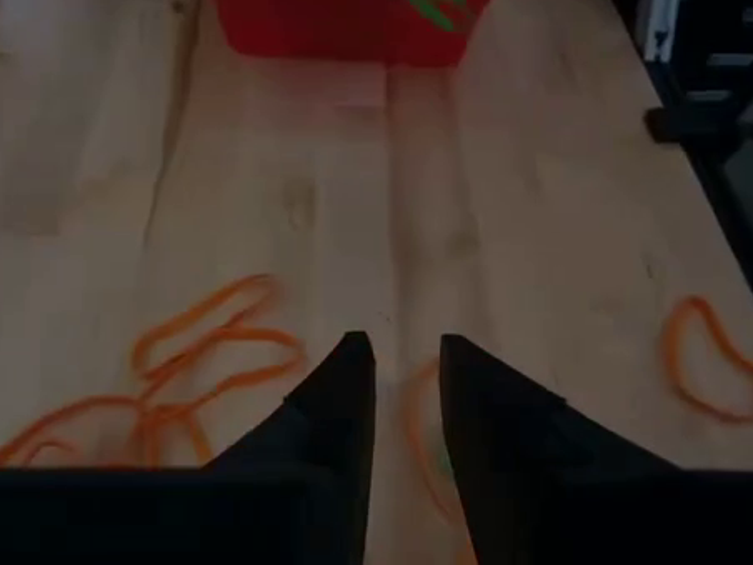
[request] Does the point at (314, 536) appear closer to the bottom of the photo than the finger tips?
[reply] yes
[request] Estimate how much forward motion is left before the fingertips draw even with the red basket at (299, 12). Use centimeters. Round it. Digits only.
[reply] 28
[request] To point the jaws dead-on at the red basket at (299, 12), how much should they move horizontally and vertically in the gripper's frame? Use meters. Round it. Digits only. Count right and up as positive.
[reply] [-0.05, 0.09]
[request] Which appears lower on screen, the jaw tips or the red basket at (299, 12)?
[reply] the jaw tips
